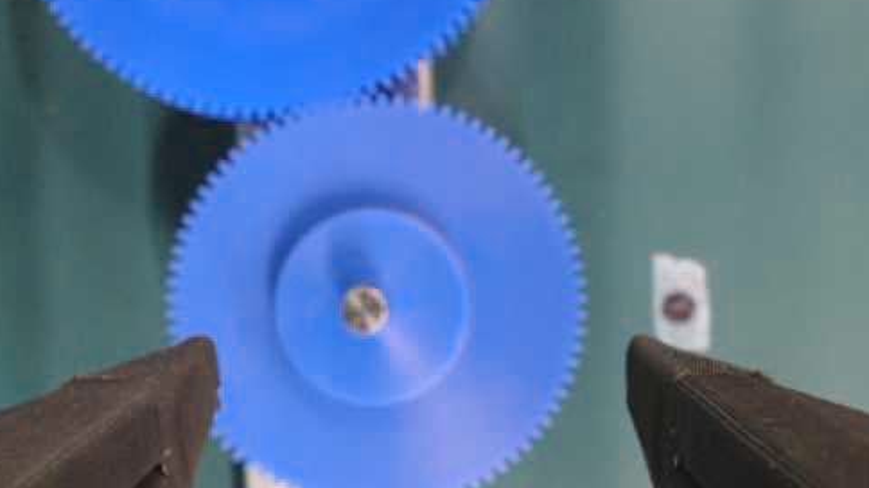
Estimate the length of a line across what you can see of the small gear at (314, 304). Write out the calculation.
Physical span ≈ 12.8 cm
Endpoints: (169, 304), (584, 304)
Apparent span = 584 − 169 = 415 px
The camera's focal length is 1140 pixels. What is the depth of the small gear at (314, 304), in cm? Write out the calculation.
Depth = focal length × physical span ÷ apparent span = 1140 × 12.8 ÷ 415 = 35.2 cm
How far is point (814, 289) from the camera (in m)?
0.401
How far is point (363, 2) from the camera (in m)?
0.347
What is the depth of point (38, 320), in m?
0.409
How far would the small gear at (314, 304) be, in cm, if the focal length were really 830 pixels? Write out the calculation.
Depth = focal length × physical span ÷ apparent span = 830 × 12.8 ÷ 415 = 25.6 cm
